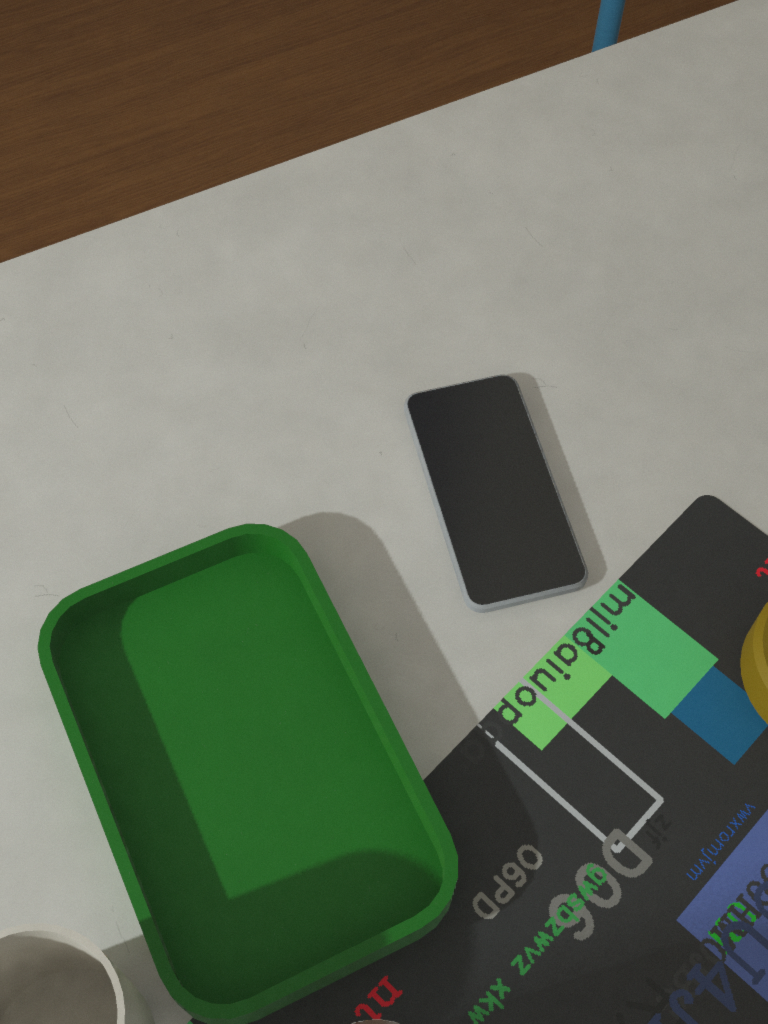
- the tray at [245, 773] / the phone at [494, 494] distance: 215 mm.
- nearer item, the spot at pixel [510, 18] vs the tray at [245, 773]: The tray at [245, 773].
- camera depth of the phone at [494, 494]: 759 mm.
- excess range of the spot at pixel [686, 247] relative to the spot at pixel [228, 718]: 165 mm.
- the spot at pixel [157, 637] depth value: 718 mm.
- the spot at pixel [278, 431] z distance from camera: 788 mm.
